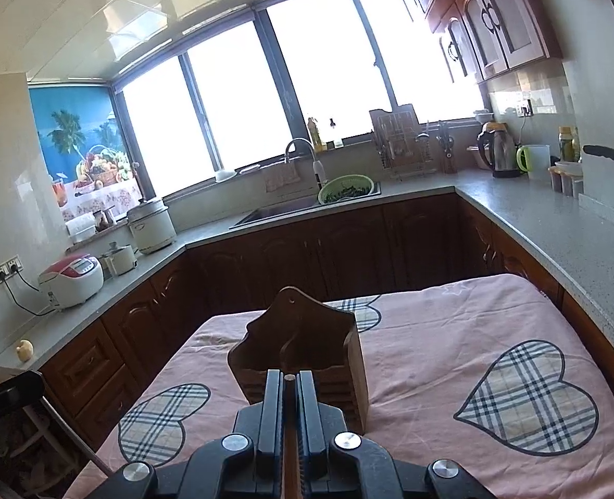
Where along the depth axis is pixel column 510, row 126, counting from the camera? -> The camera sees pixel column 510, row 126 at a depth of 1.442 m.
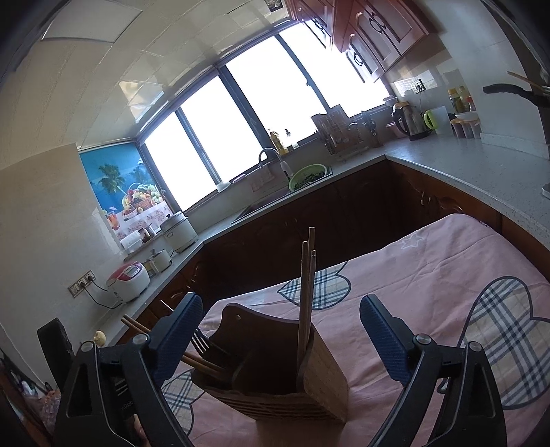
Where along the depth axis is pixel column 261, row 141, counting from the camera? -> The camera sees pixel column 261, row 141 at a depth of 1.721 m.
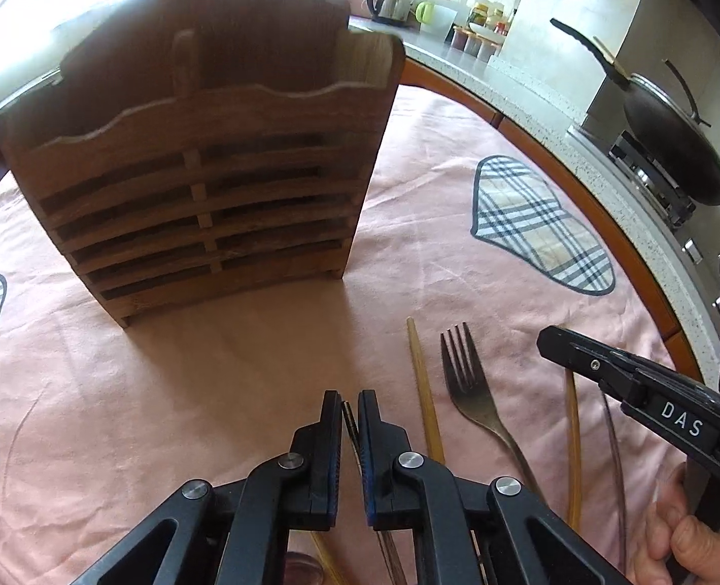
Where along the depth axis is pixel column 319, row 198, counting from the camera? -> The camera sees pixel column 319, row 198 at a depth of 0.153 m.
